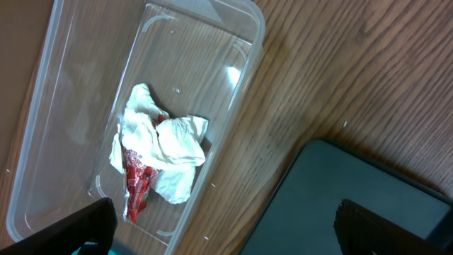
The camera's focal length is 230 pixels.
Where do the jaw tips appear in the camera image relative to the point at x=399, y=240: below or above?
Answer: Above
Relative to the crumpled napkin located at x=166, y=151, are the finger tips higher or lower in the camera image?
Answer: Lower
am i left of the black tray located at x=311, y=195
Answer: Yes
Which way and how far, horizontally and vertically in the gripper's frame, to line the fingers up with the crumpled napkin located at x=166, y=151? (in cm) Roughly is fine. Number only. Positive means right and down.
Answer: (-7, 6)
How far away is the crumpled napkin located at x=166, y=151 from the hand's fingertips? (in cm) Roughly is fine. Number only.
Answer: 18
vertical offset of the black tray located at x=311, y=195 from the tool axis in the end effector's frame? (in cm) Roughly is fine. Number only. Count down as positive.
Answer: 11
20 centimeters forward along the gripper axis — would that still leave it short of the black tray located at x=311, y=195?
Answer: No
